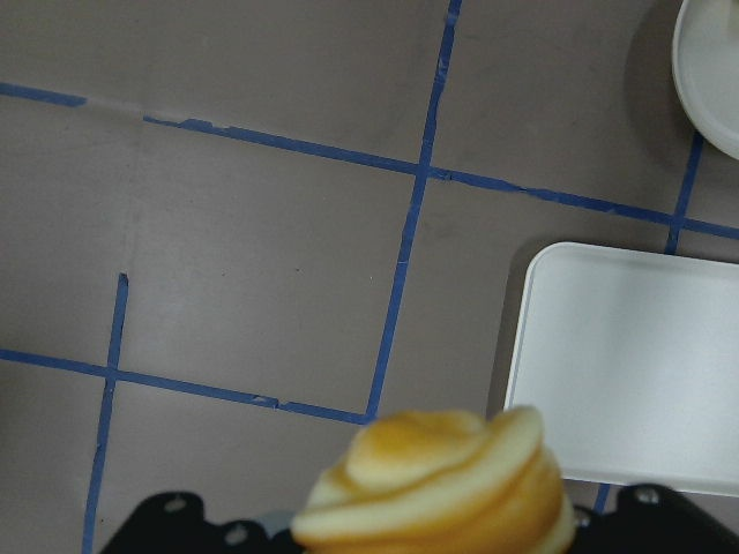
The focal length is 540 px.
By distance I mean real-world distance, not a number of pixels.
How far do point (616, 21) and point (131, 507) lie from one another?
630 millimetres

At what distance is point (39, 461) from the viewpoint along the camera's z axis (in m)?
0.51

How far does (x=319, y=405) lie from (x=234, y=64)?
315 mm

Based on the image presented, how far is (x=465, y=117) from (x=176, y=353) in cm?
33.9

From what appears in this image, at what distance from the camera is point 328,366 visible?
0.50 metres

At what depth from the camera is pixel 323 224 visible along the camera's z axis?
0.48 metres

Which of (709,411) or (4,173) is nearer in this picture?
(4,173)

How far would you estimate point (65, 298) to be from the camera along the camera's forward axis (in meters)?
0.49

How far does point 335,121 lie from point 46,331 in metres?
0.33

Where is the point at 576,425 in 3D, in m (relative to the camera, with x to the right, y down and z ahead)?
(0.193, 0.140, 0.506)

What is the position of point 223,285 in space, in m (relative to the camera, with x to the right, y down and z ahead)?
(-0.135, 0.008, 0.489)

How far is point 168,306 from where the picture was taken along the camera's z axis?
19.35 inches

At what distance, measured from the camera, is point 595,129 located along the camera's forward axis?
474 millimetres

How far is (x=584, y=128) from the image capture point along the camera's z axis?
0.47m

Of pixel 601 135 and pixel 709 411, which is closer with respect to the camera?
pixel 601 135

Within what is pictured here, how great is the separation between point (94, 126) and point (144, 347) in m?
0.20

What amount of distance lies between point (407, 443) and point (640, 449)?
46.6cm

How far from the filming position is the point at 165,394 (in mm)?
502

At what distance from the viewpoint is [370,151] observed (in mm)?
475

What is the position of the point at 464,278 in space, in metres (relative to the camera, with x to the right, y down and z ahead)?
(0.085, 0.002, 0.490)

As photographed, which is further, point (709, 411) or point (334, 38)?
point (709, 411)
